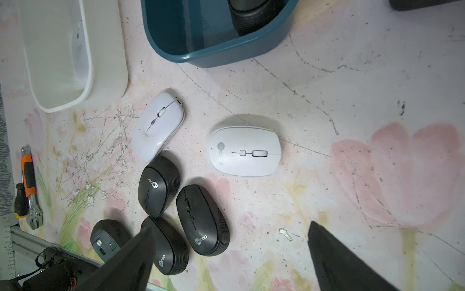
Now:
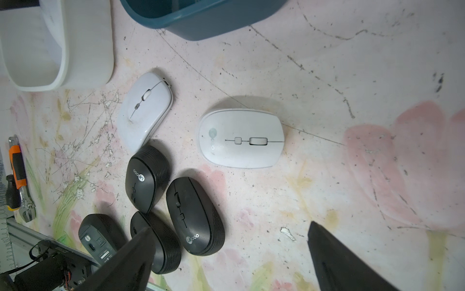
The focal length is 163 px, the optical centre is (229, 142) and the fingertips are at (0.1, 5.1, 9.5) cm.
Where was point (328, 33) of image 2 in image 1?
[315, 66]
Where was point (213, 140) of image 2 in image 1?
[221, 152]
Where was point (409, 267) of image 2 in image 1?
[388, 261]
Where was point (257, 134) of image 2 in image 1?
[259, 147]
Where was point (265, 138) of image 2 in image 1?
[265, 150]
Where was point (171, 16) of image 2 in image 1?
[191, 54]
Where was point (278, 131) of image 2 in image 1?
[276, 144]
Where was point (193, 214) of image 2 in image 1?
[202, 217]
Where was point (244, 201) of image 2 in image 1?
[246, 206]
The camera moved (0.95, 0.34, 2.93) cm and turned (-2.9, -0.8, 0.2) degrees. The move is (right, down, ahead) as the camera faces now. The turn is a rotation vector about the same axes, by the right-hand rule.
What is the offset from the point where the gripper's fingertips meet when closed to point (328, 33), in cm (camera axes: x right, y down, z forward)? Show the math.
Match in image 1: (315, 66)
Lens distortion: small
Corrected for the turn = (315, 66) rotated by (2.9, 0.8, -0.2) degrees = (320, 55)
Shift in y = 55 - 33 = 22 px
Pixels from centre = 55 - 142 = -87 px
Depth = (focal length × move down - pixels from centre × move ahead) / shift = (163 × 0.34 - (-87) × 2.93) / 22 = (55.42 - (-254.91)) / 22 = 310.33 / 22 = 14.1 cm
Right of the camera ≈ 8.5 cm
Down from the camera ≈ -8.8 cm
From the fingertips = (right, down, depth) - fingertips = (8.5, -8.8, 14.1) - (0.1, 5.1, 9.5) = (8.4, -13.9, 4.6) cm
Between the fingers? no
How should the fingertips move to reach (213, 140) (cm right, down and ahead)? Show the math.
Match in image 1: (221, 152)
Lens distortion: small
Corrected for the turn = (221, 152) rotated by (2.9, 0.8, -0.2) degrees = (223, 144)
Shift in x = 223 - 213 = 10 px
Pixels from centre = 223 - 229 = -6 px
Depth = (focal length × move right - pixels from centre × move ahead) / shift = (163 × 0.95 - (-6) × 2.93) / 10 = (154.85 - (-17.58)) / 10 = 172.43 / 10 = 17.2 cm
Right of the camera = (x - centre x) × depth / focal length = (213 - 229) × 17.2 / 163 = -1.7 cm
Down from the camera = (y - centre y) × depth / focal length = (140 - 142) × 17.2 / 163 = -0.2 cm
From the fingertips = (right, down, depth) - fingertips = (-1.7, -0.2, 17.2) - (0.1, 5.1, 9.5) = (-1.8, -5.3, 7.7) cm
Between the fingers? no
